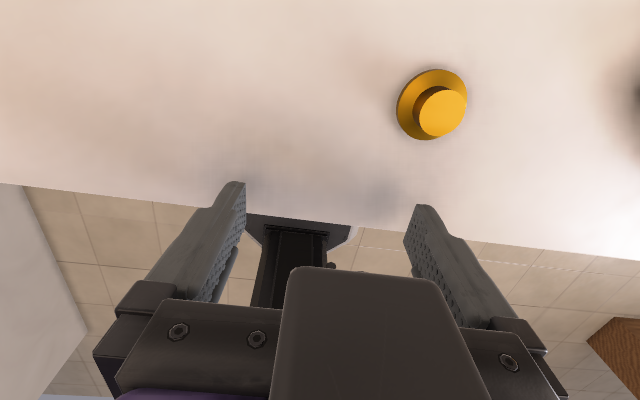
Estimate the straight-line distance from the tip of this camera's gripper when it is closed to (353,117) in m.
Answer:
0.055

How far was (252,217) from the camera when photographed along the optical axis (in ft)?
3.237

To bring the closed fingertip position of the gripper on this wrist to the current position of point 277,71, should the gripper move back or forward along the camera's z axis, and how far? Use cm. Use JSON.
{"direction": "back", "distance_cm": 2.2}

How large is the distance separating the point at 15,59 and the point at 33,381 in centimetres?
202.3

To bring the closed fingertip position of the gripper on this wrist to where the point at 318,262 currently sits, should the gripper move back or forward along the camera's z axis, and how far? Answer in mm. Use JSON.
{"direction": "forward", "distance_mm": 742}

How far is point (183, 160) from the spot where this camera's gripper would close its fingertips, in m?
0.090

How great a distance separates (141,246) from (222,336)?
158.0cm

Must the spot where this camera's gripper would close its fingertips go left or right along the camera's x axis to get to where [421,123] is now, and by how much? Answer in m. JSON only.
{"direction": "right", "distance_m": 0.045}

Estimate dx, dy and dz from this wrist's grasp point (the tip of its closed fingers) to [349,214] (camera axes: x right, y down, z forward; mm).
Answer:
(15, 2, 25)

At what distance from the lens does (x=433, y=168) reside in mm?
167

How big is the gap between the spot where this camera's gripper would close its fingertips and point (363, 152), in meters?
0.041

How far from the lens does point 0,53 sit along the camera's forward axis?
0.128 meters

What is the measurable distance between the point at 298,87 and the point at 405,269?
1513 millimetres

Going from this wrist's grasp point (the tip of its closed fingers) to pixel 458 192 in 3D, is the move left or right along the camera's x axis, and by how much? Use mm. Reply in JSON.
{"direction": "right", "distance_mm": 85}

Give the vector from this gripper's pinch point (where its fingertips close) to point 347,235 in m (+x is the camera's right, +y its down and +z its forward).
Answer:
(0.100, 0.128, 0.885)

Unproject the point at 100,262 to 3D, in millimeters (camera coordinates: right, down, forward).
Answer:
(-1138, 324, 1414)

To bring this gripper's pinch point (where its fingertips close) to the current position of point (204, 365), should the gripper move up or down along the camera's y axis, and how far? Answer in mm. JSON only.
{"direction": "down", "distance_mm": 27}

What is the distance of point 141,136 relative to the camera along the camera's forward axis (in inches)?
5.96

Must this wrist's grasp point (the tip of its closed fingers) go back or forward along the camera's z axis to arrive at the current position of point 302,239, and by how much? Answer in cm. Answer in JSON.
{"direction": "forward", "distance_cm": 82.5}

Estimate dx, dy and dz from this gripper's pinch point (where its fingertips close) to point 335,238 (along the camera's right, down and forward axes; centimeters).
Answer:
(5.5, 14.0, 89.2)
